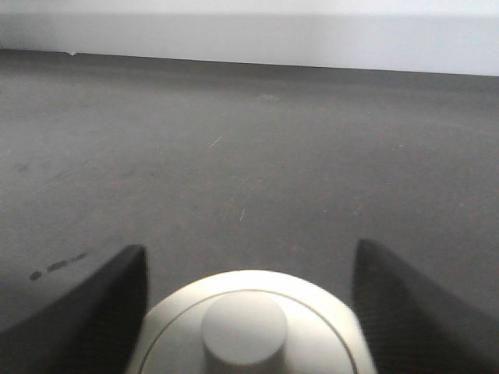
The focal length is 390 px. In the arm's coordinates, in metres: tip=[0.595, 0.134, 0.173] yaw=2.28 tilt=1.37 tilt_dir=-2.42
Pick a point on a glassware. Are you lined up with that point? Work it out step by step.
Glassware: at (245, 328)
Going straight down, the gripper lands at: (250, 278)
Error right in the image ≈ -0.001 m
Error up in the image ≈ -0.026 m
Image right, in the arm's axes = (cos(yaw), sin(yaw)) = (cos(2.28), sin(2.28)) = (-0.651, 0.759)
Image up, in the arm's axes = (-sin(yaw), cos(yaw)) = (-0.759, -0.651)
Move = error right × image right + error up × image up = -0.001 × (-0.651, 0.759) + (-0.026) × (-0.759, -0.651) = (0.020, 0.016) m
Goal = tip + move = (0.595, 0.134) + (0.020, 0.016) = (0.615, 0.150) m
Distance to move = √(0.020² + 0.016²) = 0.026 m
Lined up (within 0.02 m)? 0.026 ≥ 0.02, so no
